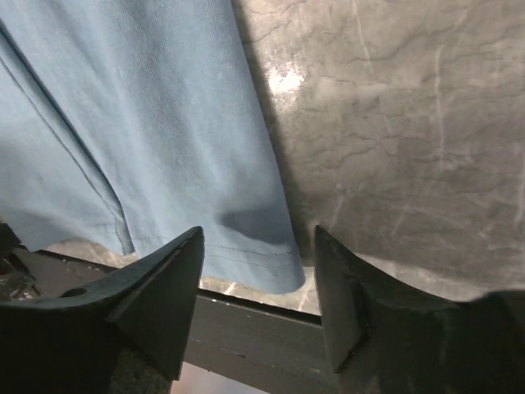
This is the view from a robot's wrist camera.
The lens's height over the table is 11 cm.
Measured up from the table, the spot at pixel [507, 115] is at 0 cm.
